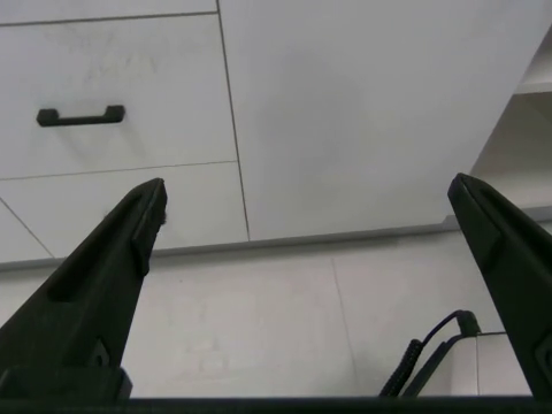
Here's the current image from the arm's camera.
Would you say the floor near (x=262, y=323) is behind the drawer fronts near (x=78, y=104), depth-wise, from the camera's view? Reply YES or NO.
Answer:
YES
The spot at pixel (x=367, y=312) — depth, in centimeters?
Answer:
approximately 74.0cm
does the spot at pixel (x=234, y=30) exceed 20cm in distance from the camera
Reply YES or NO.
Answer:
YES
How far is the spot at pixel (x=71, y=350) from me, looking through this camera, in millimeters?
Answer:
approximately 72mm
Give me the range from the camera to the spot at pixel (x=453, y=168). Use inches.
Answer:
approximately 24.5in
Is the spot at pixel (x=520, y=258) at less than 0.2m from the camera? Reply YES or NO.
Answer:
YES
